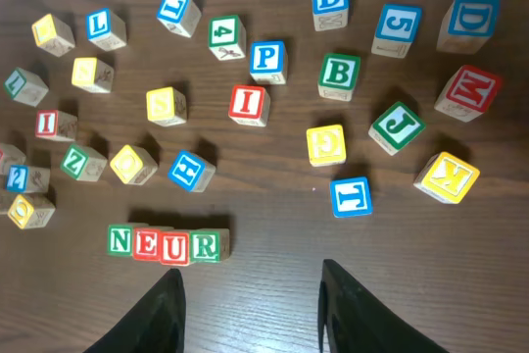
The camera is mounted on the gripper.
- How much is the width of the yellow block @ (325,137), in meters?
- approx. 0.030 metres
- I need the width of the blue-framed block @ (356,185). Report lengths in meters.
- approx. 0.031 metres
